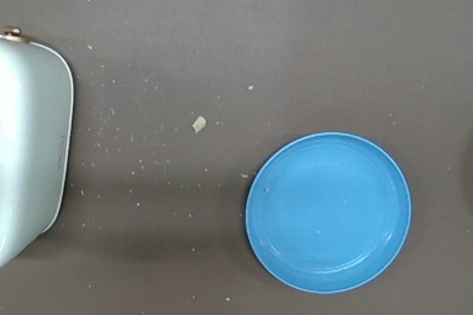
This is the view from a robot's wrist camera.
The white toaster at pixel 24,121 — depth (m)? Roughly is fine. 0.43 m.
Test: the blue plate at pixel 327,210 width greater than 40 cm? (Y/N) N.
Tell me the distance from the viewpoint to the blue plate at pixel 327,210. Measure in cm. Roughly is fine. 59 cm.
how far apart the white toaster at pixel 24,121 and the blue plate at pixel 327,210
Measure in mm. 370 mm.
